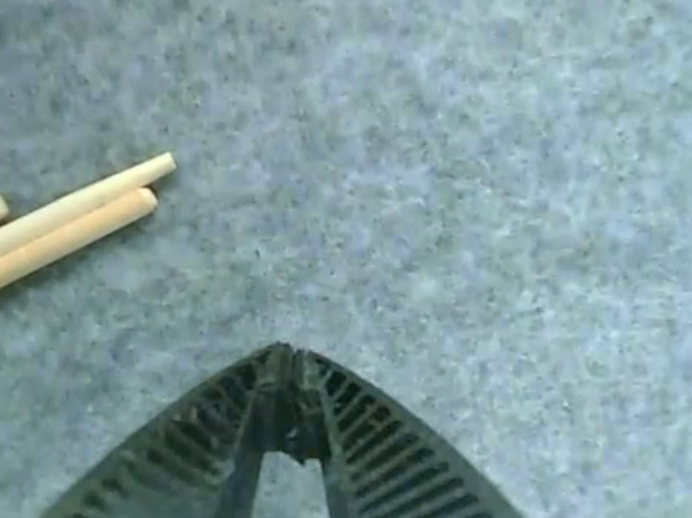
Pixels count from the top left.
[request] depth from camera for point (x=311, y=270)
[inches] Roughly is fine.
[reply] 6 in.
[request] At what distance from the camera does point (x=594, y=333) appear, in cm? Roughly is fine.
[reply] 14 cm.
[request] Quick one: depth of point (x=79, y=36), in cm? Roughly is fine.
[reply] 15 cm.
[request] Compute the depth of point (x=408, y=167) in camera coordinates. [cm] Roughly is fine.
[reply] 14 cm.
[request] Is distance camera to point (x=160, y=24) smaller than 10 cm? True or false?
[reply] False.
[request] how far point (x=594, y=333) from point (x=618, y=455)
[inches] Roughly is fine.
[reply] 1 in.
